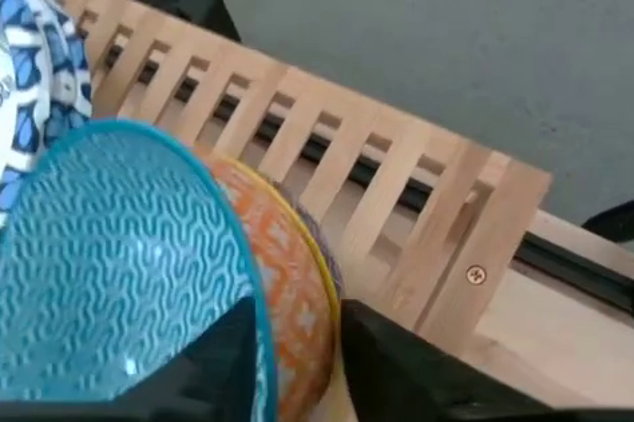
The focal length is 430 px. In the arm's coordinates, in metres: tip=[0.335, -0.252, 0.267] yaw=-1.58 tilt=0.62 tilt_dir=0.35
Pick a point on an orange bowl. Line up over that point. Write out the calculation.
Orange bowl: at (288, 289)
Going straight down, the gripper lands at: (303, 316)
Offset right in the image: about -0.002 m
Offset up in the image: about 0.006 m
Image right, in the arm's axes = (cos(yaw), sin(yaw)) = (cos(-1.58), sin(-1.58)) = (-0.009, -1.000)
Image up, in the arm's axes = (-sin(yaw), cos(yaw)) = (1.000, -0.009)
Move = offset right * image right + offset up * image up = -0.002 * (-0.009, -1.000) + 0.006 * (1.000, -0.009) = (0.006, 0.002) m
Target = tip + move = (0.335, -0.252) + (0.006, 0.002) = (0.341, -0.250) m
Length of the move = sqrt(0.006^2 + 0.002^2) = 0.006 m
Lined up already (within 0.02 m)? 0.006 < 0.02, so yes
